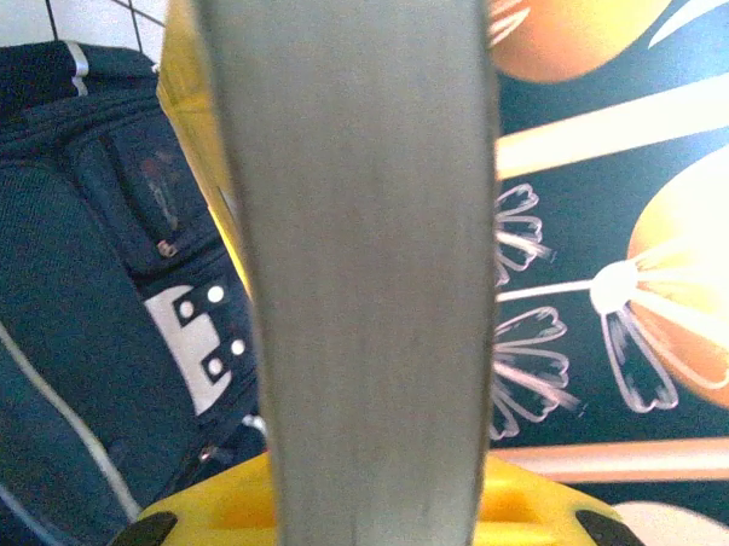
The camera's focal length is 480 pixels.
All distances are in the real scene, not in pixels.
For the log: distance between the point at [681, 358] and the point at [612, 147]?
0.229 m

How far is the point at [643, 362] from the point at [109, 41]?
0.631 m

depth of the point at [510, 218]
0.531 m

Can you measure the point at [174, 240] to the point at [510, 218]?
0.349 m

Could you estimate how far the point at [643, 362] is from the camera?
0.504 m

